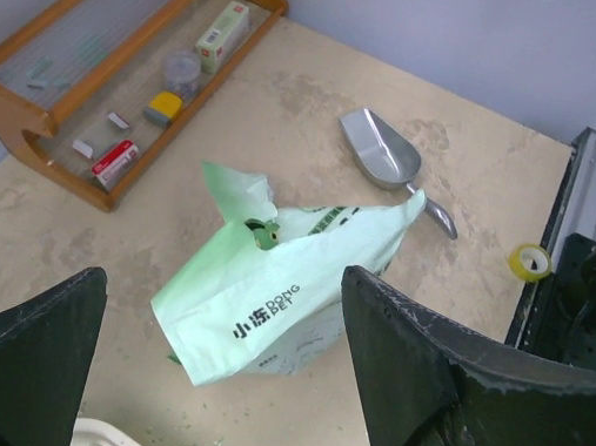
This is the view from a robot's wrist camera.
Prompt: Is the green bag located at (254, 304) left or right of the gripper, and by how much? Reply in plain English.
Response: Something like 1.4 cm to the right.

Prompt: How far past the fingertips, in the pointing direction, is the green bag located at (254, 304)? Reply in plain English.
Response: I'd say 11.4 cm.

